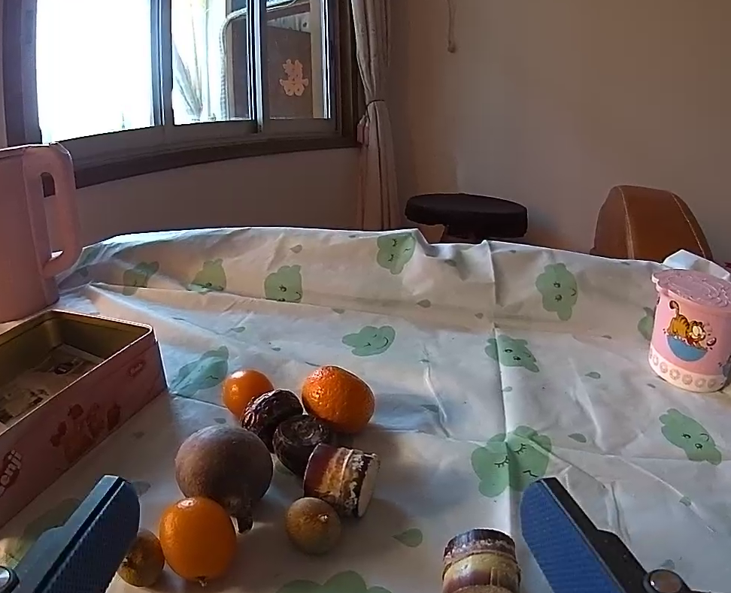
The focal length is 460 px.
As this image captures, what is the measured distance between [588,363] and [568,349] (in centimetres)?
2.8

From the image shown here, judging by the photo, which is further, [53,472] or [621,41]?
[621,41]

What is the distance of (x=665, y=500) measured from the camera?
21.3 centimetres

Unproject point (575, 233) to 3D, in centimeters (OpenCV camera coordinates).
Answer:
(115.6, -36.7, 234.5)

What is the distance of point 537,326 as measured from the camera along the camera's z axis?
433 mm

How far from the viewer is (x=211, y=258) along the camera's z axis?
520 millimetres

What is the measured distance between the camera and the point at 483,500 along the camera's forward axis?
0.732 feet

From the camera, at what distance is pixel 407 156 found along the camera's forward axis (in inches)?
104.20

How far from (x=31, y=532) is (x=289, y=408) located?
169mm

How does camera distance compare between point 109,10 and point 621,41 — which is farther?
point 621,41

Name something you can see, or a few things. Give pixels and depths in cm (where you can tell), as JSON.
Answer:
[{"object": "lidded cup", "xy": [696, 330], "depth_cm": 31.3}, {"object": "small brown fruit", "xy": [139, 557]}, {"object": "purple passion fruit", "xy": [224, 464], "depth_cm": 19.8}, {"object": "tabletop", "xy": [474, 294], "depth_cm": 45.1}]

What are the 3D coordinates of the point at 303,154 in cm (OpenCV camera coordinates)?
(-28.2, -67.4, 209.6)

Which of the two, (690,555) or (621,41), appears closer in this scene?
(690,555)

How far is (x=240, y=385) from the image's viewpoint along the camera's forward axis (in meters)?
0.287

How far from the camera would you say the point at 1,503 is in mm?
178

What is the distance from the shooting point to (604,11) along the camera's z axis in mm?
1865

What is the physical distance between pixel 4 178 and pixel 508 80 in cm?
245.1

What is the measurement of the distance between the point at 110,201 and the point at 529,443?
1.418 m
